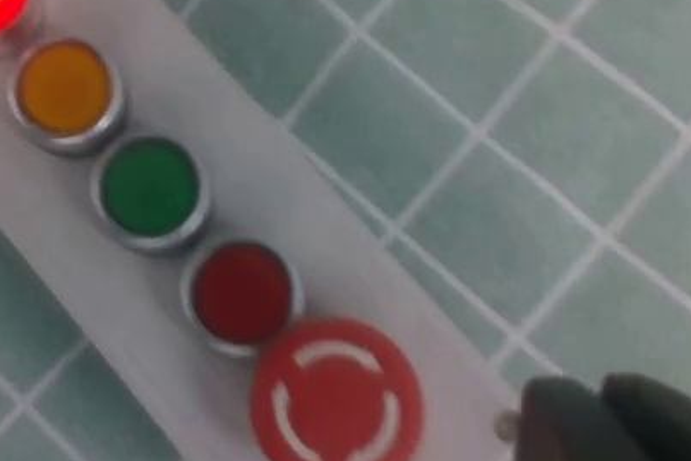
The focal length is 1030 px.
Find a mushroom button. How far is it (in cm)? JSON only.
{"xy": [336, 407], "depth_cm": 23.5}
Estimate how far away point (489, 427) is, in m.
0.250
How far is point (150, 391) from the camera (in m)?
0.260
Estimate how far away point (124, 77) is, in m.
0.270
